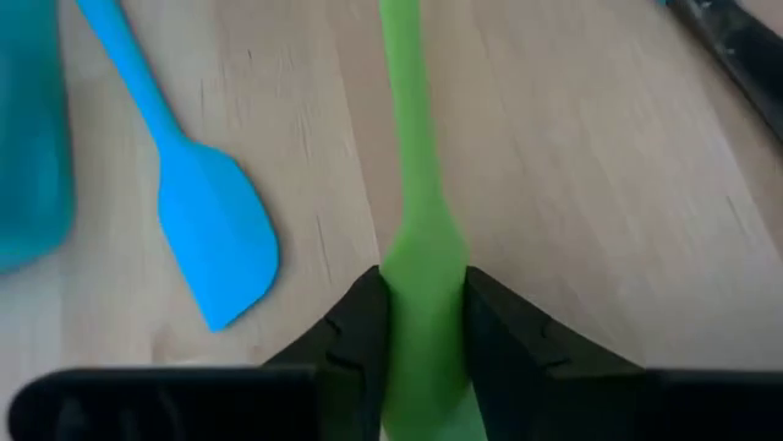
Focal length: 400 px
[request] Tell me the up/down offset of the slim green spatula relative to the end effector's line of sight in the wrist image.
[reply] down: 0.016 meters
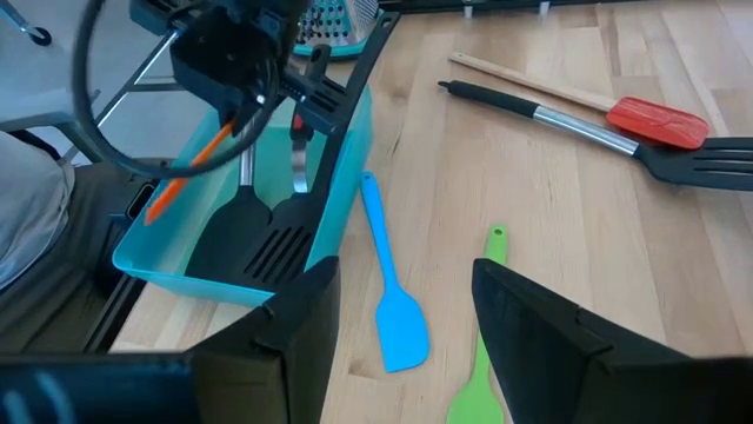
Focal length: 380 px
[request] Tell me the up/down offset of the utensil located at (401, 323) relative to the end effector's line of sight in the wrist image.
[a] down: 0.146 meters
[b] up: 0.146 meters
[reply] [a]
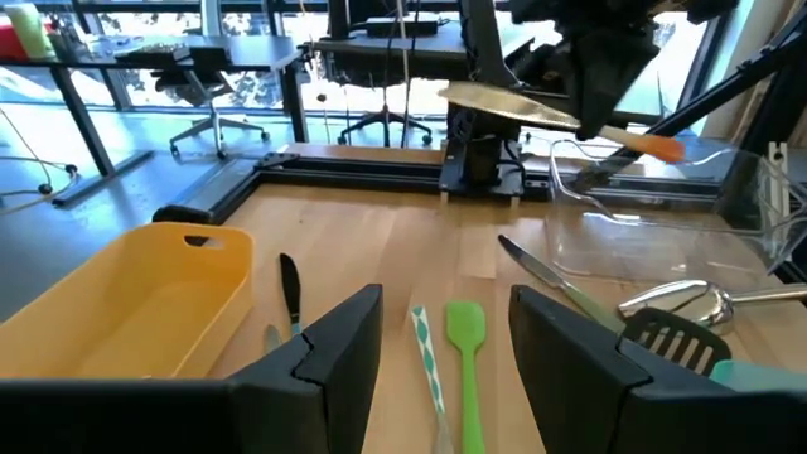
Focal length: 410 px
[request] Tell me the up/down offset of the orange container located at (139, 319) relative to the end effector's line of sight in the wrist image.
[a] up: 0.177 meters
[b] down: 0.177 meters
[reply] [b]
